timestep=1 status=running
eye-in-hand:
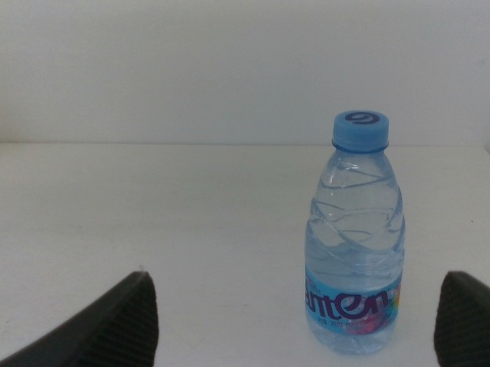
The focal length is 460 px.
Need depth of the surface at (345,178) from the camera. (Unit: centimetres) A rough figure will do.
26
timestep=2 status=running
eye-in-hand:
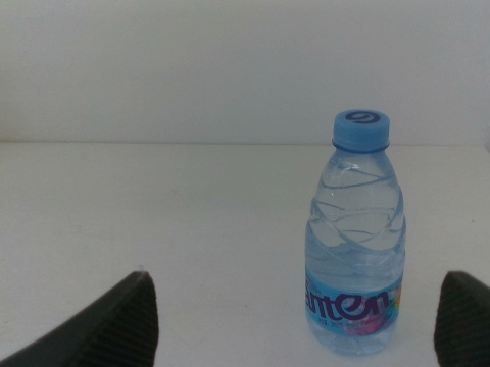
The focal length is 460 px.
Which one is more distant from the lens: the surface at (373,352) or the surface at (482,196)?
surface at (482,196)
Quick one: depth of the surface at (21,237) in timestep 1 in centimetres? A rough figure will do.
46
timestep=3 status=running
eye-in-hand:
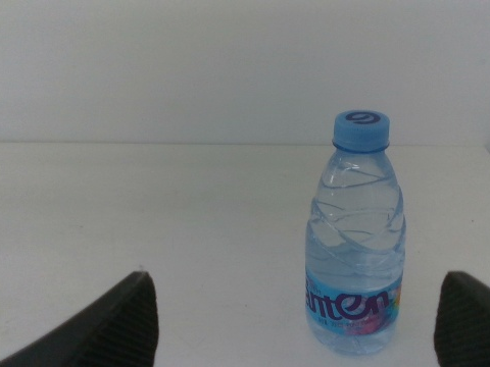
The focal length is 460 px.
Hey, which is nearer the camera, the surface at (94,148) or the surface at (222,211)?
surface at (222,211)
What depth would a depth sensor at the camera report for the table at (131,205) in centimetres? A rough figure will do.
51
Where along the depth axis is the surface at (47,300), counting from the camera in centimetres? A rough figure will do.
38
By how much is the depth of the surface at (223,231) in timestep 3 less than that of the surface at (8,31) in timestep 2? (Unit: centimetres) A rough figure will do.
18
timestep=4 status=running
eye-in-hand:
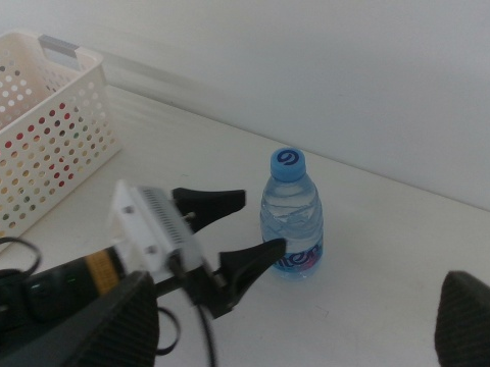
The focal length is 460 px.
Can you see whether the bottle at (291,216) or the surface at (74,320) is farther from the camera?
bottle at (291,216)
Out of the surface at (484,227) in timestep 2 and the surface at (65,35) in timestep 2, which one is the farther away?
surface at (65,35) in timestep 2
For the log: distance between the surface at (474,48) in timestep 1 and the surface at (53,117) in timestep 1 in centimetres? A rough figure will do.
58
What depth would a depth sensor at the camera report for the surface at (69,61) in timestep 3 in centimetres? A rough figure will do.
64
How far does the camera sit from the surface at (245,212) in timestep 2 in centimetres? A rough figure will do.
48
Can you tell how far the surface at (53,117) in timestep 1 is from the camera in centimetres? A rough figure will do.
69
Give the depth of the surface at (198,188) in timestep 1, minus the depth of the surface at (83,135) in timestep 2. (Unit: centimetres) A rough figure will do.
-16
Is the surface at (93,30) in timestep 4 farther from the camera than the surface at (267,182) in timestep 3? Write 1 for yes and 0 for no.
1
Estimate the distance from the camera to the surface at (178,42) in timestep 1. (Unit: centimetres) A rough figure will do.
61
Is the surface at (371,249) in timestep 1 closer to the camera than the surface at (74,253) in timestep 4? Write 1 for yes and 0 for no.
1
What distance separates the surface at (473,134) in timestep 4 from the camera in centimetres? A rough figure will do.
50
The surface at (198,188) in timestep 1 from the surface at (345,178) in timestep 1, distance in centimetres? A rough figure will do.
30
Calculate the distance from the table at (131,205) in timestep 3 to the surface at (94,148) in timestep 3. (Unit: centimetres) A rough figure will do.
18
